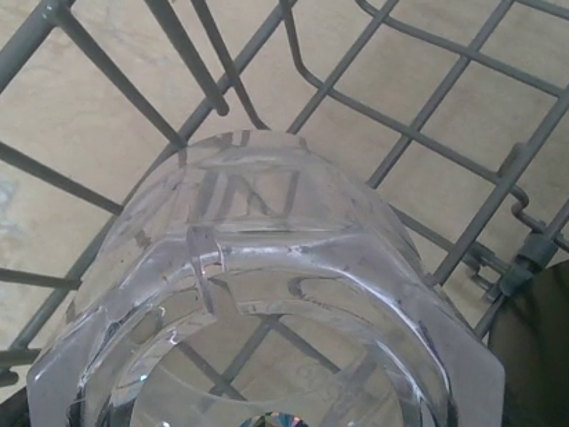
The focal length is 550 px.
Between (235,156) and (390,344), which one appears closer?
(390,344)

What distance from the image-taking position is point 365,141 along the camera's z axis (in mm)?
255

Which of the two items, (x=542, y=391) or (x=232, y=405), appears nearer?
(x=232, y=405)

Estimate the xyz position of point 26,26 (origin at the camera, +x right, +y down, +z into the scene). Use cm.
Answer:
(-4.9, -3.6, 10.1)

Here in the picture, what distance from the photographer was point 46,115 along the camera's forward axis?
11.03 inches

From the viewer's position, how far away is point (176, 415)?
0.09m

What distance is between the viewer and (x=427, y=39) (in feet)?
0.85

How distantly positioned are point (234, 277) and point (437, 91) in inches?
6.33

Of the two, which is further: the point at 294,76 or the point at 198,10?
the point at 294,76

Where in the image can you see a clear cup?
(261, 415)

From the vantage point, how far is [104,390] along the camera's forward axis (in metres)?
0.08

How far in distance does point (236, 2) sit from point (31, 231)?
0.16 metres

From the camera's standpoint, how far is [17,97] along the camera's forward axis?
0.28 meters

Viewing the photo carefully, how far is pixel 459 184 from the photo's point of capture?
0.794 feet

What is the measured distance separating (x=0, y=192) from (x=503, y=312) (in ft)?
0.79

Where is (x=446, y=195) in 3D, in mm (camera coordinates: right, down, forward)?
(71, -8, 241)

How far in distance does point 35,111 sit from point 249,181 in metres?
0.22

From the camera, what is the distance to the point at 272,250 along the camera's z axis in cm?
7.7
